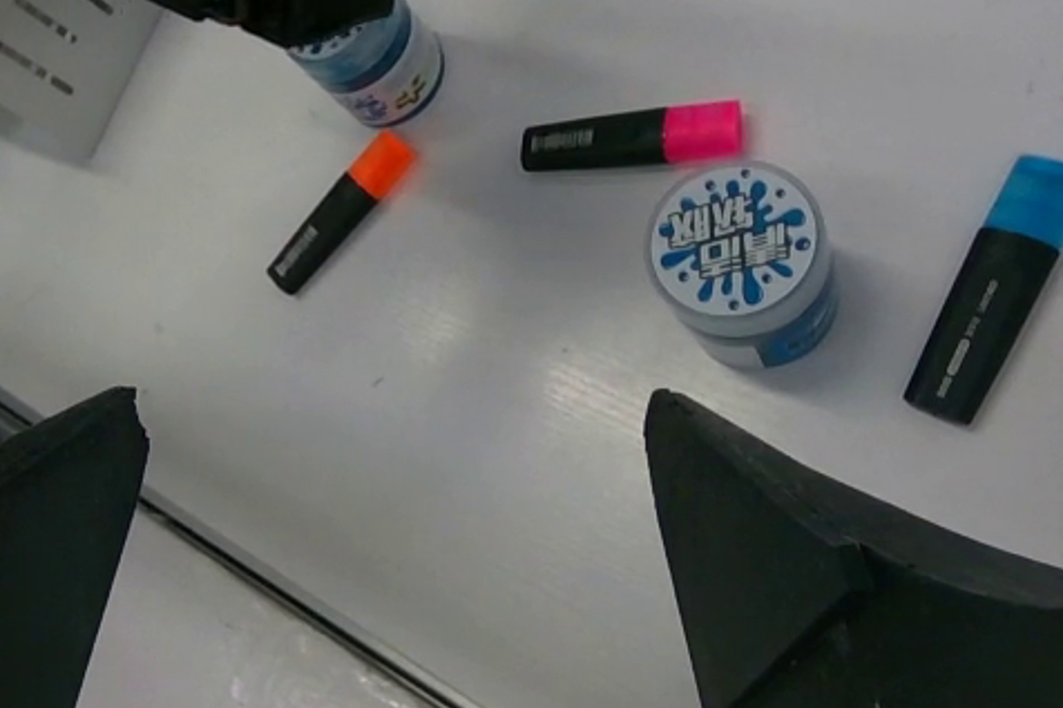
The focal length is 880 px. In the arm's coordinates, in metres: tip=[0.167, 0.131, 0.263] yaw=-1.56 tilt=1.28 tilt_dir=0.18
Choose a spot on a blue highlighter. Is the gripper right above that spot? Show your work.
Blue highlighter: at (1035, 215)
Where the gripper would land: (706, 538)
Error right in the picture ~ 0.134 m
Error up in the picture ~ 0.109 m
Picture right, in the arm's axes = (cos(yaw), sin(yaw)) = (cos(-1.56), sin(-1.56)) = (0.011, -1.000)
Picture up, in the arm's axes = (-sin(yaw), cos(yaw)) = (1.000, 0.011)
Move = error right * picture right + error up * picture up = 0.134 * (0.011, -1.000) + 0.109 * (1.000, 0.011) = (0.110, -0.133) m
Target = tip + move = (0.167, 0.131) + (0.110, -0.133) = (0.277, -0.002) m
Length of the move = sqrt(0.110**2 + (-0.133)**2) = 0.173 m
Lined up (within 0.02 m)? 0.173 >= 0.02, so no
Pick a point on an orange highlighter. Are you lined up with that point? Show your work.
Orange highlighter: at (385, 164)
Where the gripper would land: (706, 538)
Error right in the picture ~ -0.145 m
Error up in the picture ~ 0.200 m
Picture right, in the arm's axes = (cos(yaw), sin(yaw)) = (cos(-1.56), sin(-1.56)) = (0.011, -1.000)
Picture up, in the arm's axes = (-sin(yaw), cos(yaw)) = (1.000, 0.011)
Move = error right * picture right + error up * picture up = -0.145 * (0.011, -1.000) + 0.200 * (1.000, 0.011) = (0.198, 0.147) m
Target = tip + move = (0.167, 0.131) + (0.198, 0.147) = (0.365, 0.278) m
Length of the move = sqrt(0.198**2 + 0.147**2) = 0.247 m
Lined up (within 0.02 m)? 0.247 >= 0.02, so no
